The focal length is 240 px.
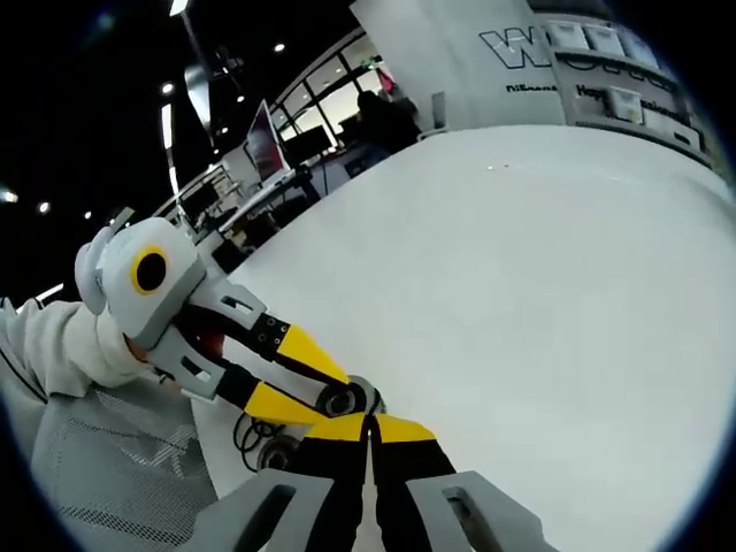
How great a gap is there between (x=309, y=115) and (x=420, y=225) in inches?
157.29

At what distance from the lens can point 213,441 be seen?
16.5 centimetres

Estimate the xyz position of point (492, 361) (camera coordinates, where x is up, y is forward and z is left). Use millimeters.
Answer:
(-42, 131, -74)

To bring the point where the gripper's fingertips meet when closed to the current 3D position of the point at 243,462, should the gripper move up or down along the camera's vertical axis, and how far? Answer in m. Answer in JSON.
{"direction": "down", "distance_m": 0.073}

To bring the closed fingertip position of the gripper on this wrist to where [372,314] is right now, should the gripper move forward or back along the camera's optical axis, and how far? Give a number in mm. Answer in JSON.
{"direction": "forward", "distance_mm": 82}

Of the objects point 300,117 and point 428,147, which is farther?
point 300,117

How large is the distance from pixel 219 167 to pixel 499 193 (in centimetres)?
518.8

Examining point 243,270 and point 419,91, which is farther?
point 419,91

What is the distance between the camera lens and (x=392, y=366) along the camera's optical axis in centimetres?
16.0

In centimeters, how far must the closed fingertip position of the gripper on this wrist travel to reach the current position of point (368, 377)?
3.6

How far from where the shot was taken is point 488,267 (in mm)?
189

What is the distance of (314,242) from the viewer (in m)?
0.40

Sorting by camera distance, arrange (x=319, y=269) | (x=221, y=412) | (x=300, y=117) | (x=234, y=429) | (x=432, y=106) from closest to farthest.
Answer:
(x=234, y=429), (x=221, y=412), (x=319, y=269), (x=432, y=106), (x=300, y=117)

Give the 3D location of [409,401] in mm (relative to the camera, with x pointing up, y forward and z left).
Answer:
(-66, 136, -24)

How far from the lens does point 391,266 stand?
24.8 cm

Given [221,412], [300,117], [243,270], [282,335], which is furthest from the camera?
[300,117]

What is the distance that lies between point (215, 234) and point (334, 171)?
85.97 inches

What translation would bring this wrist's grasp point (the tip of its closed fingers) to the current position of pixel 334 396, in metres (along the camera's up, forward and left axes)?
(0.000, 0.011, 0.026)

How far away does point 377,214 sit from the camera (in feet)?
1.20

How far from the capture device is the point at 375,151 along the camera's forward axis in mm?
1795

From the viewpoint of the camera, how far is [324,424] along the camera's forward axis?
0.09m

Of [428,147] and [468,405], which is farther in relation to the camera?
[428,147]

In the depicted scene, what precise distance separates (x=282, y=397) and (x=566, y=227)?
276 mm

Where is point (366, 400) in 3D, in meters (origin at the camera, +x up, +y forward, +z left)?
(-0.060, 0.127, 0.003)

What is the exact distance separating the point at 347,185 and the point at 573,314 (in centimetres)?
61.7

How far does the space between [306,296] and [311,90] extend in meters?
3.98

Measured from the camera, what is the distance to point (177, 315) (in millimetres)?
120
